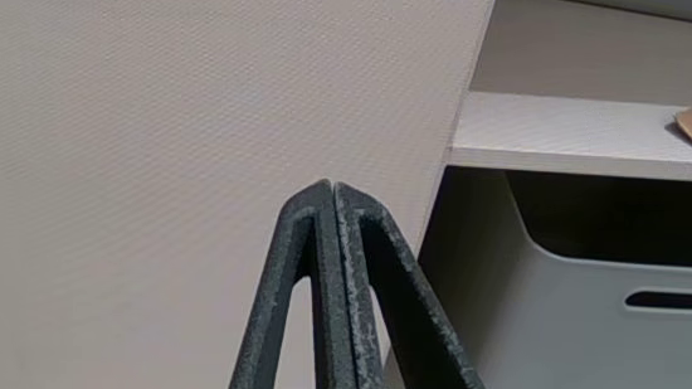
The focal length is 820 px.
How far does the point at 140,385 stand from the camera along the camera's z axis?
64.9 cm

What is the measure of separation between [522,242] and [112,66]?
13.77 inches

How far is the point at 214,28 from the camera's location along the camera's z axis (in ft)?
1.47

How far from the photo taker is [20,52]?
1.451ft

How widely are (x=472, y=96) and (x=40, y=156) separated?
0.29 meters

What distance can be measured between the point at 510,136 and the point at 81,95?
10.88 inches

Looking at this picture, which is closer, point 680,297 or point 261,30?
point 261,30

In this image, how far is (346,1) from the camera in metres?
0.45

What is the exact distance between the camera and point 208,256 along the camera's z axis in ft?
1.83

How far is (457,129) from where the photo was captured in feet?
1.83

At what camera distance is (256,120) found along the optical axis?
490mm

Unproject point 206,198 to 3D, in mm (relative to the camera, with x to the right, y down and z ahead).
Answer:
(-91, 2, 526)

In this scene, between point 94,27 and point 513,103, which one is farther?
point 513,103

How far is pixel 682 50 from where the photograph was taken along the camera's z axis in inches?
27.03

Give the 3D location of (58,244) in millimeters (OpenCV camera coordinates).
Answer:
(-195, 33, 539)

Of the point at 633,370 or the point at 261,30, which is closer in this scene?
the point at 261,30

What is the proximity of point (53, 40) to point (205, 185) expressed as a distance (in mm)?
131

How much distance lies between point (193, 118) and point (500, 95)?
22.9 centimetres

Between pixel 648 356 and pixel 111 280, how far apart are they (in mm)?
460

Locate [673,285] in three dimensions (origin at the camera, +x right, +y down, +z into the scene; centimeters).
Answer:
(25.1, 7.1, 66.2)

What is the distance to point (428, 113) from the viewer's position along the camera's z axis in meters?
0.50
